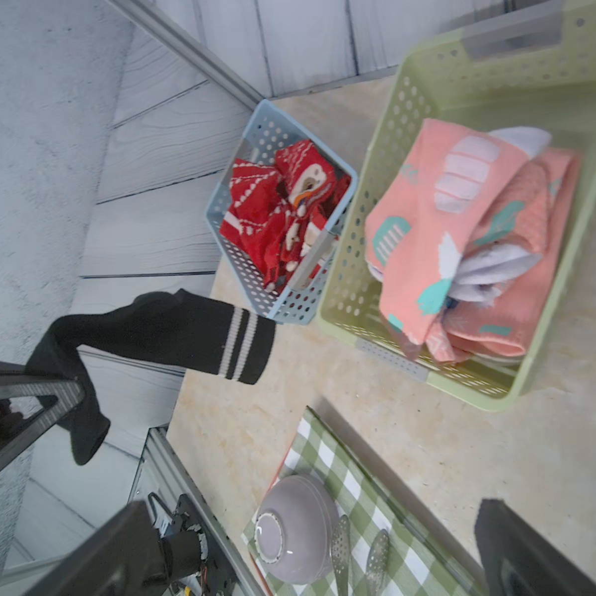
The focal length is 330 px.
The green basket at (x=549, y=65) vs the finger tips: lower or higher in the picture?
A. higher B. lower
A. higher
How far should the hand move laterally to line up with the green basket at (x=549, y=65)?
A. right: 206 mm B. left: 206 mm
A. right: 206 mm
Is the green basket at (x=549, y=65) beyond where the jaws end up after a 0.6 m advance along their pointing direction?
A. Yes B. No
B. No
